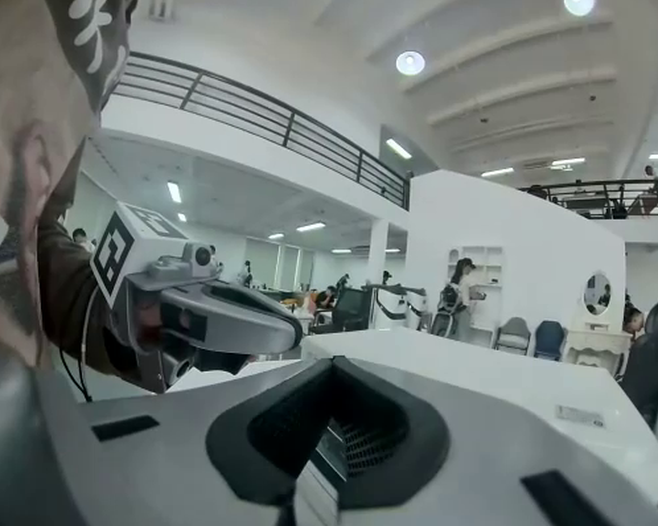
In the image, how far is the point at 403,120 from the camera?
388.5cm

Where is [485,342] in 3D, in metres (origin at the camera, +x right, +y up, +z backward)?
(2.413, -1.248, -2.486)

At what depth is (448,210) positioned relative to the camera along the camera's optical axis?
329.3cm

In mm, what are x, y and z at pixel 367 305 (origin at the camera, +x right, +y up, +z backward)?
(580, -643, -2905)

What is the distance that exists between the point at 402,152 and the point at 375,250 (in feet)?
9.217

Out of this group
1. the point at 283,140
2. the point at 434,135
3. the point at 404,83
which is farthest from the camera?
the point at 434,135

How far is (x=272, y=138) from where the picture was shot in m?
2.590

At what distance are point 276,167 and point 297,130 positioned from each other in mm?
810

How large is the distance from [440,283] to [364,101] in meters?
3.940

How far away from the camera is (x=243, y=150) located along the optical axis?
7.587 ft

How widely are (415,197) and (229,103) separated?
3731 mm

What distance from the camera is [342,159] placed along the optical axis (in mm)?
3301

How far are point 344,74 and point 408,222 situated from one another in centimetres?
337.3

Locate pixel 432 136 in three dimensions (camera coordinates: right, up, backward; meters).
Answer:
(2.747, 3.357, -4.396)

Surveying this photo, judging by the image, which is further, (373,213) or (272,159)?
(373,213)

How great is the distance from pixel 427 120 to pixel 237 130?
4651 millimetres

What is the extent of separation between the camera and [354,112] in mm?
3360

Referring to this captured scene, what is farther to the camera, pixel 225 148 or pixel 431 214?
pixel 431 214

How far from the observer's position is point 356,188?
325.9 cm

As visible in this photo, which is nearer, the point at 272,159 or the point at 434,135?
the point at 272,159

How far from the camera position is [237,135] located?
223.3 centimetres

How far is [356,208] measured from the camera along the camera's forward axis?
10.873ft

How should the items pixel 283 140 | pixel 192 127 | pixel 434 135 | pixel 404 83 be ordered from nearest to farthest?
pixel 192 127, pixel 283 140, pixel 404 83, pixel 434 135
